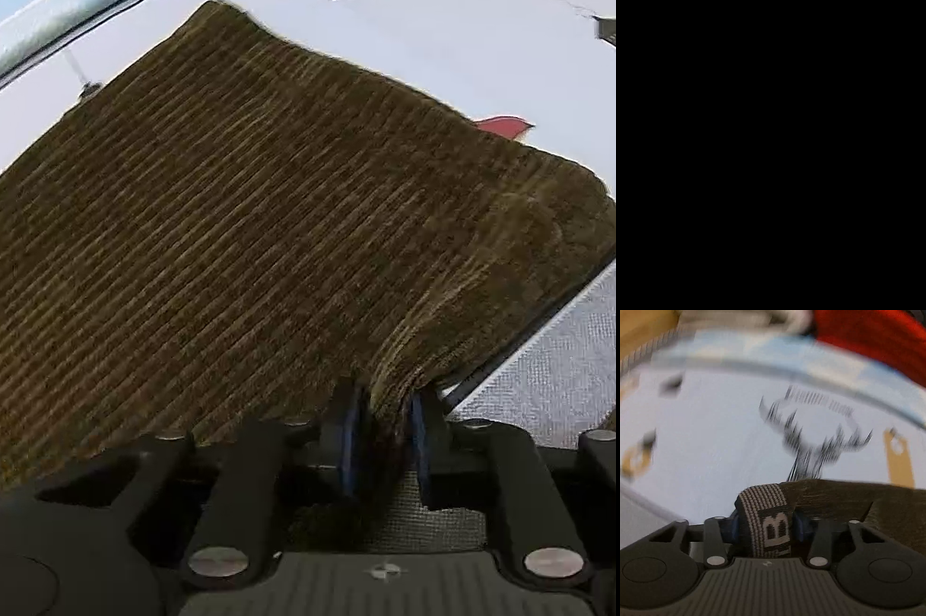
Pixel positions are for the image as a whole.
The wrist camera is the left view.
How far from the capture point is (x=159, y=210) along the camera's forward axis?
0.675 ft

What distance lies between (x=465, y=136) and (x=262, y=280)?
3.56 inches

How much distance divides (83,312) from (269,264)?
68 millimetres

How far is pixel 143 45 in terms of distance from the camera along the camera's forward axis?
0.887ft

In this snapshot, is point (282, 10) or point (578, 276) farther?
point (282, 10)

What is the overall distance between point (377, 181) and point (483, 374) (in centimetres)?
7.9

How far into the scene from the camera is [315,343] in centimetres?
16.8

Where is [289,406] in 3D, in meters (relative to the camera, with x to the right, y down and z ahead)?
(-0.005, 0.026, 0.152)

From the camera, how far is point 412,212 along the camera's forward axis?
184 millimetres

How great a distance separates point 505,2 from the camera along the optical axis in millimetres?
236

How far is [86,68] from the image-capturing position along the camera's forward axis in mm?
272

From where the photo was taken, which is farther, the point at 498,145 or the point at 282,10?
the point at 282,10

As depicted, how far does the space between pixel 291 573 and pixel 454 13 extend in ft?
0.837

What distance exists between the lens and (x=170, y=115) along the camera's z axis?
0.230 metres

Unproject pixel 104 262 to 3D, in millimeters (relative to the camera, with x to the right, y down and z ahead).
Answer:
(-75, -16, 198)

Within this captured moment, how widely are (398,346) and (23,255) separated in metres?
0.153

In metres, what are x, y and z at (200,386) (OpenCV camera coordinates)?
(-0.032, 0.023, 0.166)

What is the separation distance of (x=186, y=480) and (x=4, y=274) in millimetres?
162

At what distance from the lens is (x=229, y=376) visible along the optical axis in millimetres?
167

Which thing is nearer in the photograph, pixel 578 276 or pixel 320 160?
pixel 578 276

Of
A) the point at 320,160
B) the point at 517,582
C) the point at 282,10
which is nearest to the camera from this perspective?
the point at 517,582

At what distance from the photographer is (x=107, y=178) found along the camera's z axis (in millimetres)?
218

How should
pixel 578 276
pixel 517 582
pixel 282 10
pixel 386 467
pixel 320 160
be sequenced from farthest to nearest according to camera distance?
pixel 282 10 → pixel 320 160 → pixel 578 276 → pixel 386 467 → pixel 517 582
